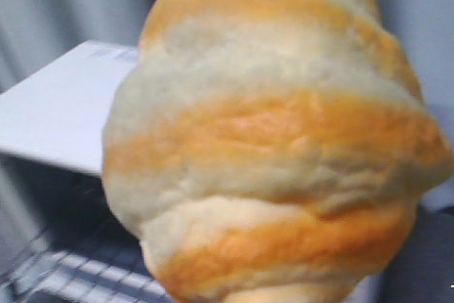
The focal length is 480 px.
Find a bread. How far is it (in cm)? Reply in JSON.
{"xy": [276, 149], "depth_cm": 9.0}
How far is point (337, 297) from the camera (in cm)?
10.5
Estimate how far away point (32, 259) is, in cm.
50.2
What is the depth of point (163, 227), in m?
0.100
